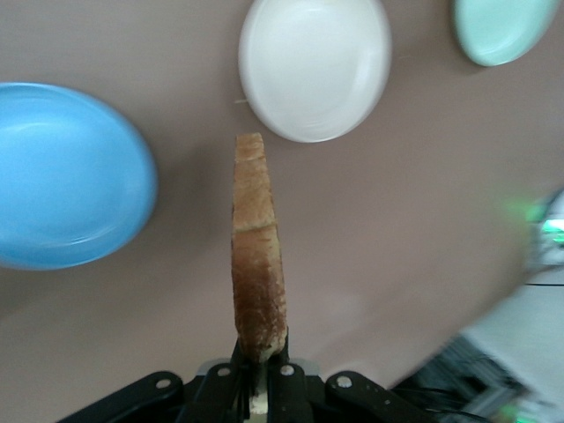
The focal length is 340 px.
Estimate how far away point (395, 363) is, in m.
0.82
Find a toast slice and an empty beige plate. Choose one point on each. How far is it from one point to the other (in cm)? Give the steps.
Toast slice: pixel (257, 256), depth: about 11.2 cm
Empty beige plate: pixel (314, 67), depth: about 44.1 cm
Offset in the image plane: about 21.0 cm
Depth offset = 44.1 - 11.2 = 32.9 cm
Straight-line distance = sqrt(offset in the image plane^2 + depth offset^2) = sqrt(21.0^2 + 32.9^2) = 39.0 cm
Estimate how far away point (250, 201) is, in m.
0.13
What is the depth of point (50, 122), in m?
0.35
